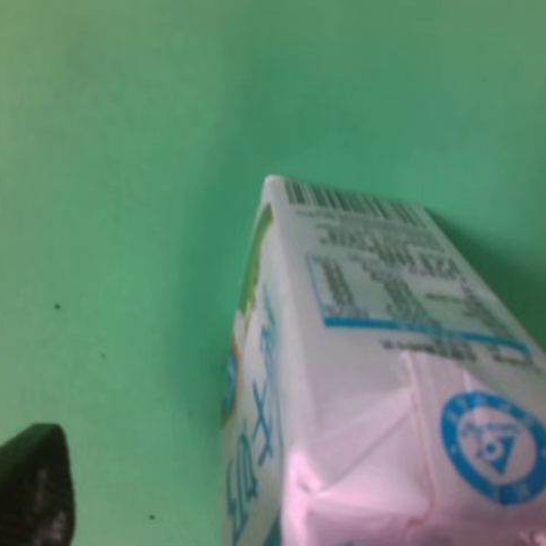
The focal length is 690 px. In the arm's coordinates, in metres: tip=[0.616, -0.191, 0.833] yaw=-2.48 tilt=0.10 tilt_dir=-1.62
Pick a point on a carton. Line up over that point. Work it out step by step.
Carton: pixel (398, 387)
Going straight down, the gripper lands at: (294, 308)
Gap right in the image ≈ 0.005 m
Gap up in the image ≈ 0.026 m (measured parallel to the ground, though from here the point appears below the landing spot)
Image right, in the arm's axes = (cos(yaw), sin(yaw)) = (cos(-2.48), sin(-2.48)) = (-0.789, -0.614)
Image up, in the arm's axes = (-sin(yaw), cos(yaw)) = (0.614, -0.789)
Move = gap right × image right + gap up × image up = 0.005 × (-0.789, -0.614) + 0.026 × (0.614, -0.789) = (0.012, -0.024) m
Target = tip + move = (0.616, -0.191) + (0.012, -0.024) = (0.628, -0.215) m
Length of the move = √(0.012² + (-0.024)²) = 0.027 m
Lined up to begin with (within 0.02 m)? 0.027 ≥ 0.02, so no
